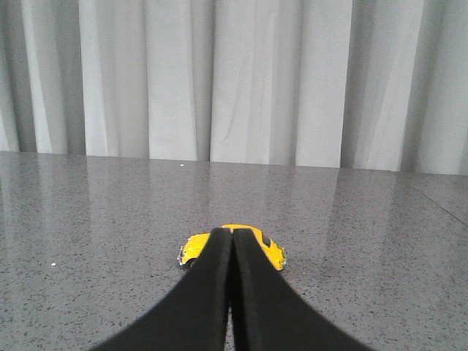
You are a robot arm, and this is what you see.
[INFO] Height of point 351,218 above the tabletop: 0.0 cm
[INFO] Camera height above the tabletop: 20.6 cm
